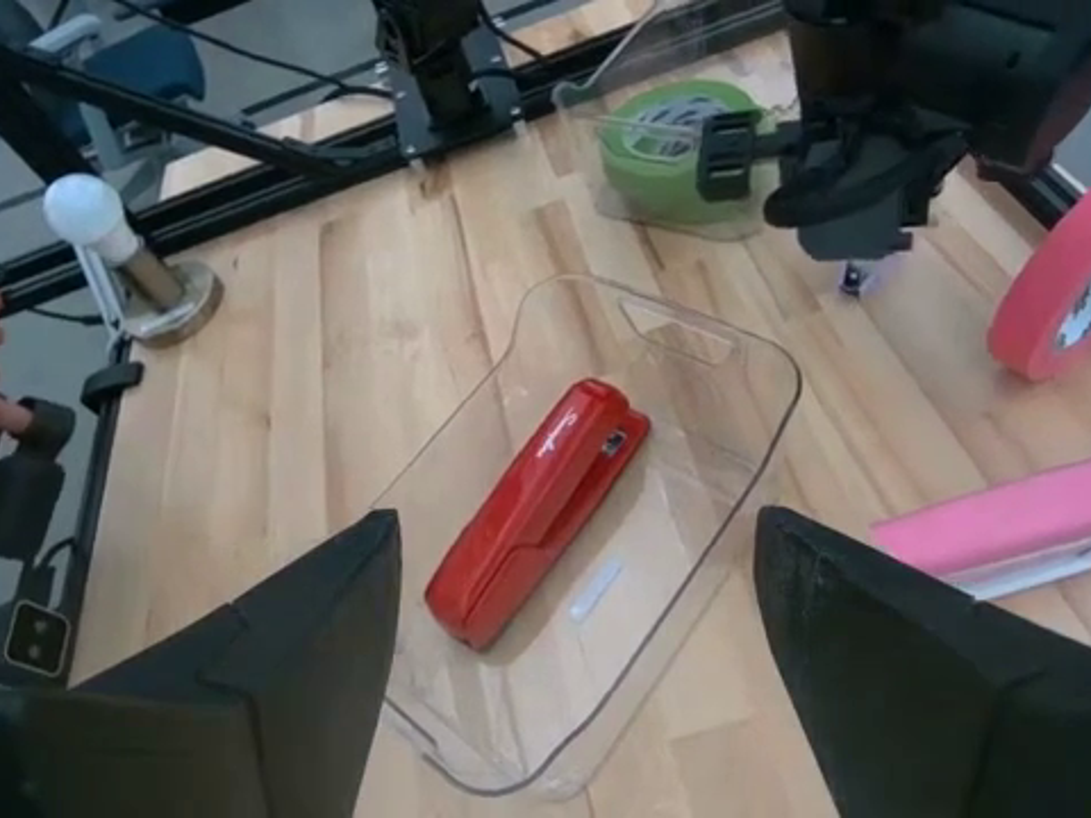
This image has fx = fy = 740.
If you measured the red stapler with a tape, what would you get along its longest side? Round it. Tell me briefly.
around 0.17 m
